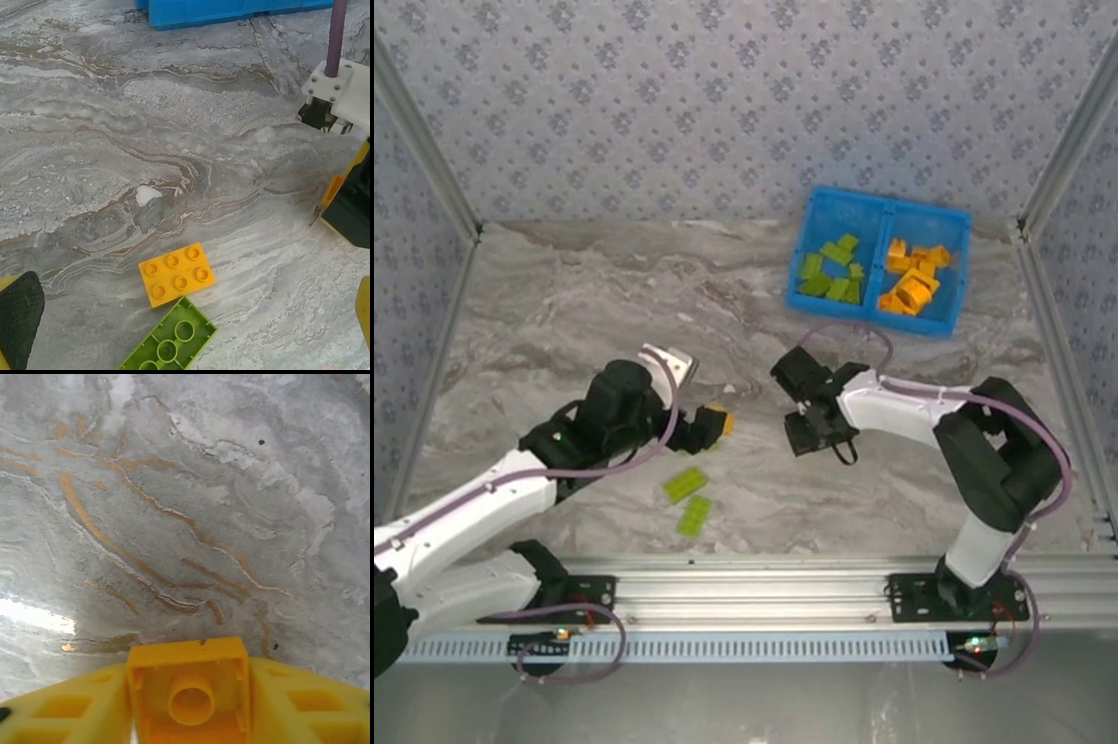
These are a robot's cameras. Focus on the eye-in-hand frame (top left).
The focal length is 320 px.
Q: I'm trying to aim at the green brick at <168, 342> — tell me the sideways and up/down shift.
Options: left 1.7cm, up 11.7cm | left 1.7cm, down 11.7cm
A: left 1.7cm, down 11.7cm
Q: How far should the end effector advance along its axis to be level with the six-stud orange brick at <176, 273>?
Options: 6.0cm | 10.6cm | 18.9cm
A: 10.6cm
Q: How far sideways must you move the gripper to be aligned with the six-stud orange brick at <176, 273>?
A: left 1.3cm
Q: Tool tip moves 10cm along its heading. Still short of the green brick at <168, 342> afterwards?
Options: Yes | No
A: No
